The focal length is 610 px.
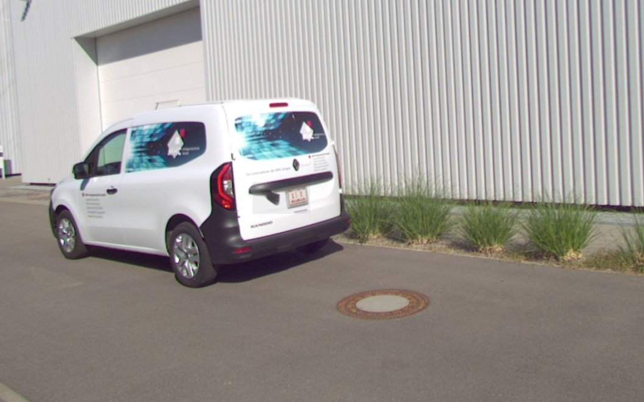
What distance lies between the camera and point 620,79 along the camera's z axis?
24.7 feet

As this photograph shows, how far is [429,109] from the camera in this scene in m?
9.52

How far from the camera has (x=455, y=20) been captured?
29.6 ft

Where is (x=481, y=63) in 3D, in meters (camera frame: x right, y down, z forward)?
(2.36, -1.98, 8.82)

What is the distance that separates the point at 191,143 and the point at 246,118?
62 cm

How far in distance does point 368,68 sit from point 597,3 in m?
3.86

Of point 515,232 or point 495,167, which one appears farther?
point 495,167

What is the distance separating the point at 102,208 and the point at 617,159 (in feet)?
20.8

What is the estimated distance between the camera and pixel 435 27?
926 centimetres

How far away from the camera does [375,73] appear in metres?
10.2

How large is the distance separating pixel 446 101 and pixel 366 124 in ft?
5.45

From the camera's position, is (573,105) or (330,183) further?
(573,105)

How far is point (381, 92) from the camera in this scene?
10155 mm

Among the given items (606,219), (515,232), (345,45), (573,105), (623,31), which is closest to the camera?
(606,219)

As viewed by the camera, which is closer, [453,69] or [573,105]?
[573,105]

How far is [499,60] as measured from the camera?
8.60 m

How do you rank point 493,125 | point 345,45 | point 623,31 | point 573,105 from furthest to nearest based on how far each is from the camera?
point 345,45
point 493,125
point 573,105
point 623,31

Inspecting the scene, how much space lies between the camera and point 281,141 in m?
6.01

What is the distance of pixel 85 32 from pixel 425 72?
456 inches

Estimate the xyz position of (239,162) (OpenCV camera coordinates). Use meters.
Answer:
(-0.76, -0.35, 5.65)

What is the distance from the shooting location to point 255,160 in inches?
226

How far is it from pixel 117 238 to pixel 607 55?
6.42 meters

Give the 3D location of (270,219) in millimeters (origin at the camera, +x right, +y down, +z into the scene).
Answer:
(-483, 168, 5869)
